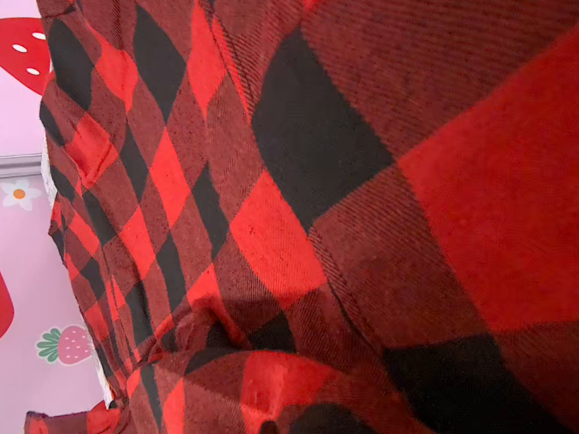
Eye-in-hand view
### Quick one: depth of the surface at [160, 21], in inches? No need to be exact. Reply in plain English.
Measured from the camera, the surface at [160, 21] is 6 in away.

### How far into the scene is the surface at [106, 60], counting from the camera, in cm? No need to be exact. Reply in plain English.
The surface at [106, 60] has a depth from the camera of 22 cm.

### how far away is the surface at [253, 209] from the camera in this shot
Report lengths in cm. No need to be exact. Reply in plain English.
The z-distance from the camera to the surface at [253, 209] is 13 cm.

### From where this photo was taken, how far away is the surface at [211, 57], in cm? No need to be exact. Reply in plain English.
Relative to the camera, the surface at [211, 57] sits at a depth of 13 cm.

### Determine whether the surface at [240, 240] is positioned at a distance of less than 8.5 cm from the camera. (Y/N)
N.

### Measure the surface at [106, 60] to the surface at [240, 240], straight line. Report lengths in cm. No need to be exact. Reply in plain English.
distance from the surface at [106, 60] to the surface at [240, 240] is roughly 16 cm

